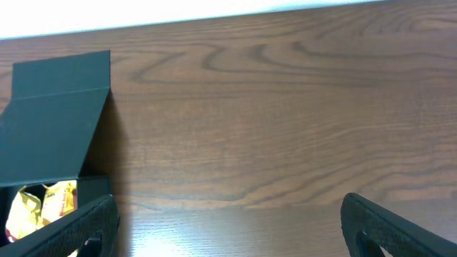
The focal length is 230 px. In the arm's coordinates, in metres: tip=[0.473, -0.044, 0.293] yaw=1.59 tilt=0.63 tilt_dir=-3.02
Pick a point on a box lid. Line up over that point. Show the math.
Box lid: at (50, 116)
Going straight down, the gripper lands at: (240, 183)
Gap right in the image ≈ -0.332 m
Gap up in the image ≈ 0.110 m
Image right, in the arm's axes = (cos(yaw), sin(yaw)) = (cos(1.59), sin(1.59)) = (-0.019, 1.000)
Image up, in the arm's axes = (-sin(yaw), cos(yaw)) = (-1.000, -0.019)
Move = gap right × image right + gap up × image up = -0.332 × (-0.019, 1.000) + 0.110 × (-1.000, -0.019) = (-0.104, -0.334) m
New position = tip + move = (0.473, -0.044) + (-0.104, -0.334) = (0.369, -0.378) m
Length of the move = √((-0.104)² + (-0.334)²) = 0.350 m
Lined up before moving (within 0.02 m)? 0.350 ≥ 0.02, so no
